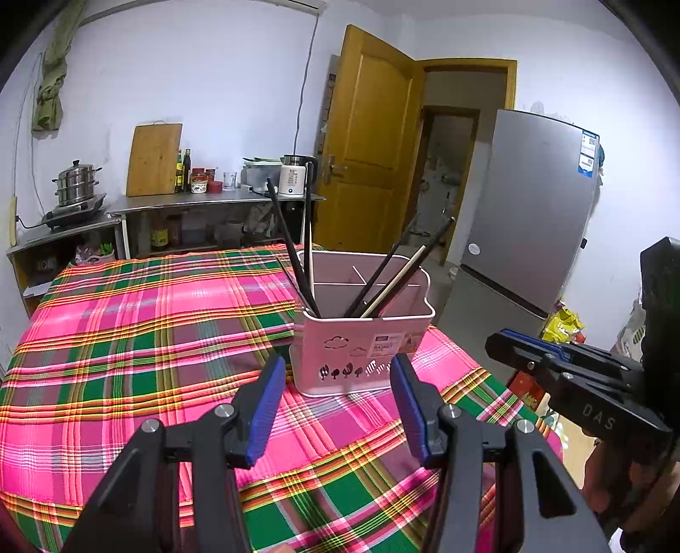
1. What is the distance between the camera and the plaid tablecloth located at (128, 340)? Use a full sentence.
From where the picture was taken, the plaid tablecloth located at (128, 340) is about 0.284 m away.
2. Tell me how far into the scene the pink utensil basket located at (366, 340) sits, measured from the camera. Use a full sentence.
The estimated depth of the pink utensil basket located at (366, 340) from the camera is 0.266 m.
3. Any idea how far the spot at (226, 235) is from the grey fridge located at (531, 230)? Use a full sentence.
The distance separating the spot at (226, 235) and the grey fridge located at (531, 230) is roughly 1.631 m.
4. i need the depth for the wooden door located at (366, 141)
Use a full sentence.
The range from the camera to the wooden door located at (366, 141) is 1.533 m.
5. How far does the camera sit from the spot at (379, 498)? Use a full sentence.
The photo places the spot at (379, 498) at a depth of 0.183 m.
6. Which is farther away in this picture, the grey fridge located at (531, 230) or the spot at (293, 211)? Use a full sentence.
For the grey fridge located at (531, 230) versus the spot at (293, 211), the deeper object is the spot at (293, 211).
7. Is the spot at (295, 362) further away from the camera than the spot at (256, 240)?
no
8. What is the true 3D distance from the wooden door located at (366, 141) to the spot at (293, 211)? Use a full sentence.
distance from the wooden door located at (366, 141) to the spot at (293, 211) is roughly 0.691 m
